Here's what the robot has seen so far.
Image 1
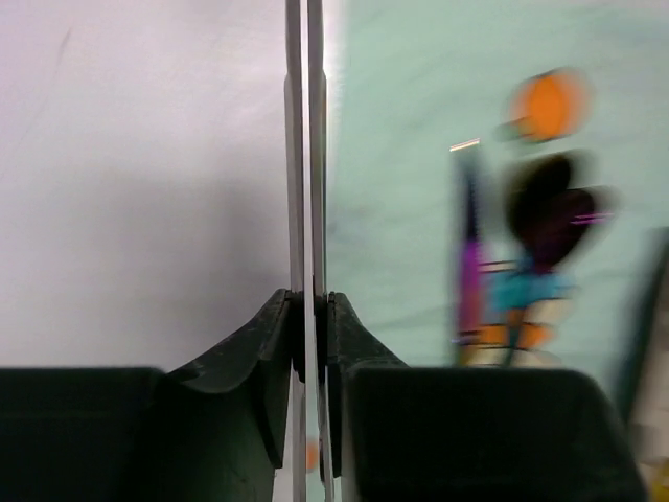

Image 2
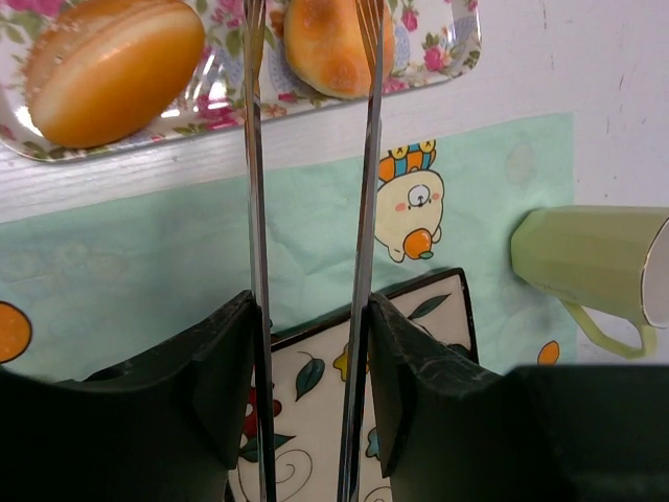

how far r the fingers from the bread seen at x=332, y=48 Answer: The separation between the fingertips and the bread seen at x=332, y=48 measures 14.3 centimetres.
